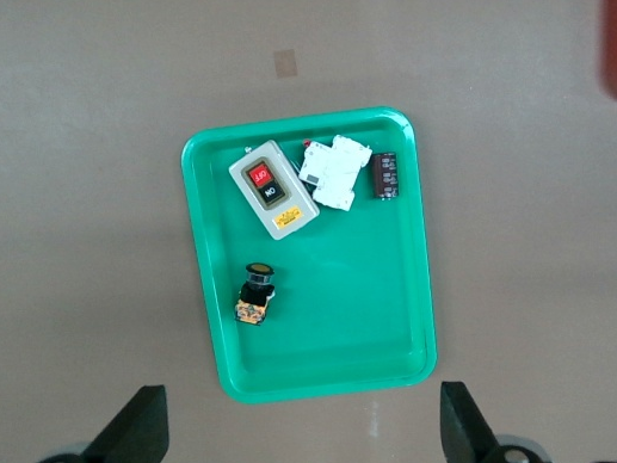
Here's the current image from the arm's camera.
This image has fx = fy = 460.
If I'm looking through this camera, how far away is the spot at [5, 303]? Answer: 60 cm
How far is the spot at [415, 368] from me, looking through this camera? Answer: 57 cm
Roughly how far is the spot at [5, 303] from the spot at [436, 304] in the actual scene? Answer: 54 cm
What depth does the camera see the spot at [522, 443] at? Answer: 60 cm
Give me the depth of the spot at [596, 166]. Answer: 53 cm
